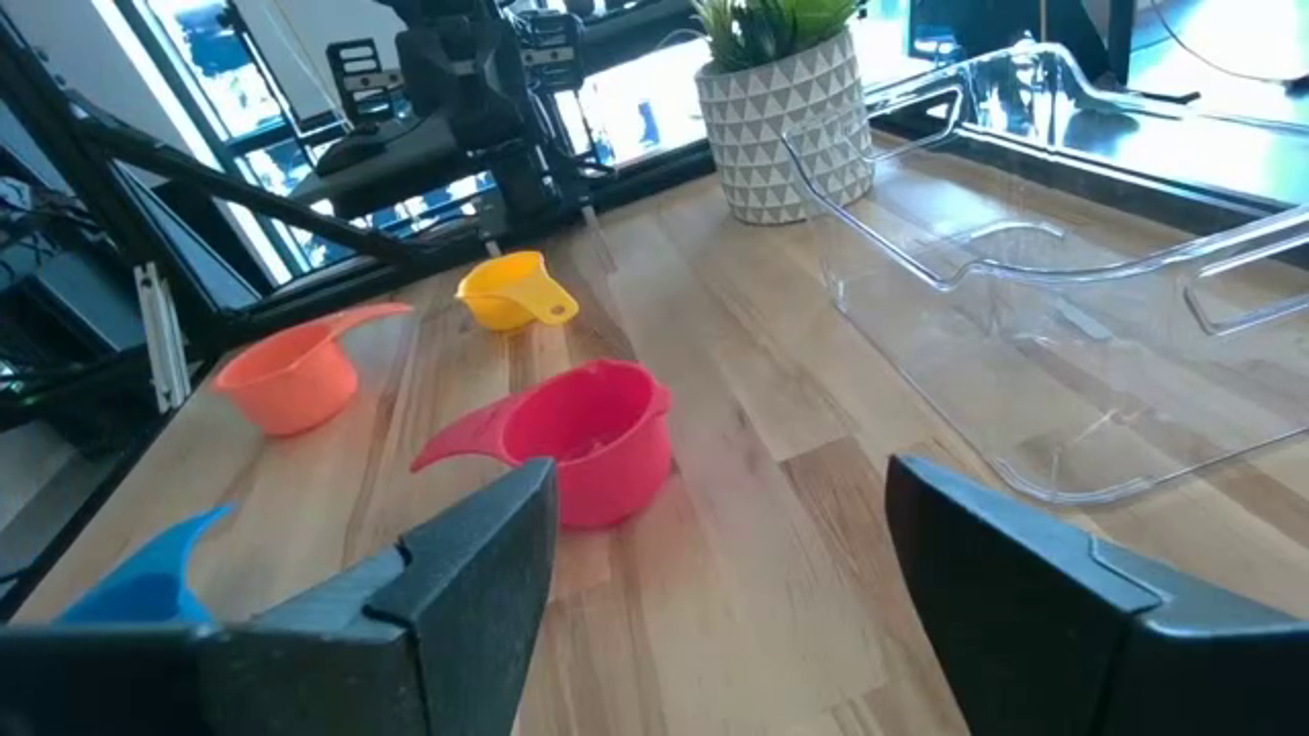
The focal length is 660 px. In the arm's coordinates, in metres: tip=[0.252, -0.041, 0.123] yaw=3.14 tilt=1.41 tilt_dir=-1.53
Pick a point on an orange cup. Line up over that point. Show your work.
Orange cup: at (289, 381)
Going straight down, the gripper lands: below the picture
Offset right in the picture ≈ -0.312 m
Offset up in the picture ≈ 0.310 m
Picture right, in the arm's axes = (cos(yaw), sin(yaw)) = (cos(3.14), sin(3.14)) = (-1.000, 0.002)
Picture up, in the arm's axes = (-sin(yaw), cos(yaw)) = (-0.002, -1.000)
Move = offset right * picture right + offset up * picture up = -0.312 * (-1.000, 0.002) + 0.310 * (-0.002, -1.000) = (0.311, -0.311) m
Goal = tip + move = (0.252, -0.041) + (0.311, -0.311) = (0.563, -0.352) m
Distance to move = sqrt(0.311^2 + (-0.311)^2) = 0.440 m
Lined up already (within 0.02 m)? 0.440 >= 0.02, so no
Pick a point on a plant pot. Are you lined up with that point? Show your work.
Plant pot: at (757, 101)
Going straight down, the gripper lands: below the picture
Offset right in the picture ≈ 0.053 m
Offset up in the picture ≈ 0.442 m
Picture right, in the arm's axes = (cos(yaw), sin(yaw)) = (cos(3.14), sin(3.14)) = (-1.000, 0.002)
Picture up, in the arm's axes = (-sin(yaw), cos(yaw)) = (-0.002, -1.000)
Move = offset right * picture right + offset up * picture up = 0.053 * (-1.000, 0.002) + 0.442 * (-0.002, -1.000) = (-0.054, -0.442) m
Goal = tip + move = (0.252, -0.041) + (-0.054, -0.442) = (0.198, -0.483) m
Distance to move = sqrt((-0.054)^2 + (-0.442)^2) = 0.445 m
Lined up (within 0.02 m)? 0.445 >= 0.02, so no
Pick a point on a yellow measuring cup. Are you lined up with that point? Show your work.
Yellow measuring cup: at (512, 295)
Going straight down, the gripper lands: below the picture
Offset right in the picture ≈ -0.156 m
Offset up in the picture ≈ 0.364 m
Picture right, in the arm's axes = (cos(yaw), sin(yaw)) = (cos(3.14), sin(3.14)) = (-1.000, 0.002)
Picture up, in the arm's axes = (-sin(yaw), cos(yaw)) = (-0.002, -1.000)
Move = offset right * picture right + offset up * picture up = -0.156 * (-1.000, 0.002) + 0.364 * (-0.002, -1.000) = (0.155, -0.364) m
Goal = tip + move = (0.252, -0.041) + (0.155, -0.364) = (0.407, -0.405) m
Distance to move = sqrt(0.155^2 + (-0.364)^2) = 0.396 m
Lined up (within 0.02 m)? 0.396 >= 0.02, so no
